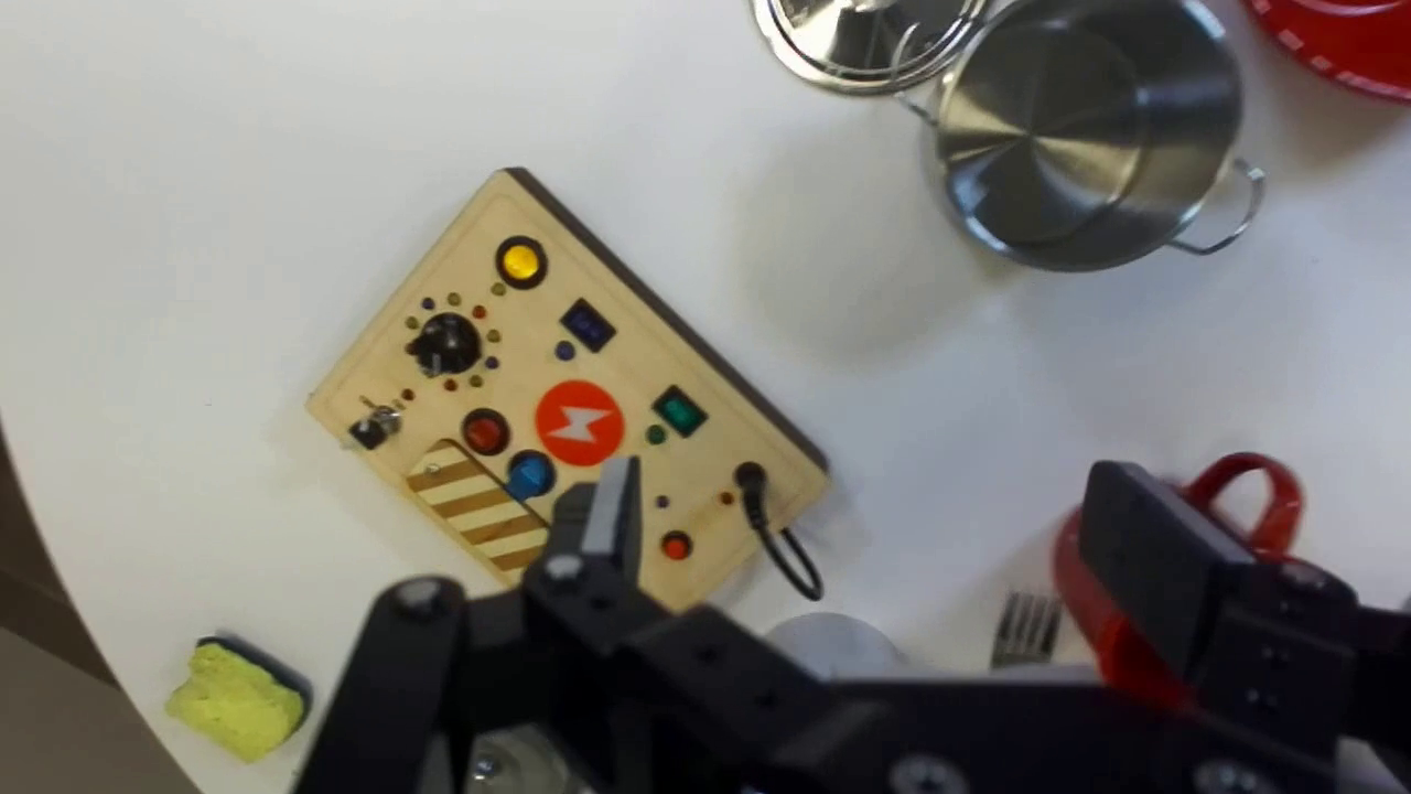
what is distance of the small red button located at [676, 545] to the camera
36.4 centimetres
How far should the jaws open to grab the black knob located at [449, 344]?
3.1 centimetres
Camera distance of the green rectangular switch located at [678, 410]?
34.7 centimetres
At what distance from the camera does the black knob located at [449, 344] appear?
34.9 centimetres
